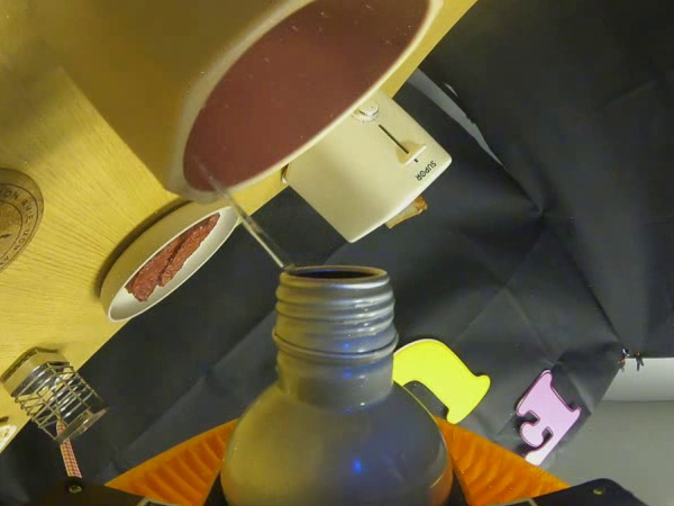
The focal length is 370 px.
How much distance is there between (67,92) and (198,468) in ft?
0.564

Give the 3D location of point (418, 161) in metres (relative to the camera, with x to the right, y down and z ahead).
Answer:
(0.094, -0.123, 0.409)

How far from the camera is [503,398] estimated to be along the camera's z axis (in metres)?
0.843

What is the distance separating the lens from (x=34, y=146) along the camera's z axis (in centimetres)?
11.7

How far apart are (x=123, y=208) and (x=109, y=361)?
498mm

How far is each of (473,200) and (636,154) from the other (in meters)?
0.460

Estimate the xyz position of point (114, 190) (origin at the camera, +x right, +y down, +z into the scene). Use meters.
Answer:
(-0.151, -0.051, 0.215)

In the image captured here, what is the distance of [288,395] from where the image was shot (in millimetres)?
87

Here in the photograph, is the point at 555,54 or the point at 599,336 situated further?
the point at 599,336

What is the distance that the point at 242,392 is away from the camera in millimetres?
641

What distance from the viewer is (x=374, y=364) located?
84 mm

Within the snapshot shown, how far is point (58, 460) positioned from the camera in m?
0.475

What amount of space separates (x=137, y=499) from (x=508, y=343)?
97.2 centimetres

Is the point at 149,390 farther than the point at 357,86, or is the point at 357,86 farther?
the point at 149,390

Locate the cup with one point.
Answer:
(234, 37)

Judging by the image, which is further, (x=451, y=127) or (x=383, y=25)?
(x=451, y=127)

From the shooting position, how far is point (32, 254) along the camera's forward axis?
0.575 feet

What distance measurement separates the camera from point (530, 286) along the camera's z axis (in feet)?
3.025
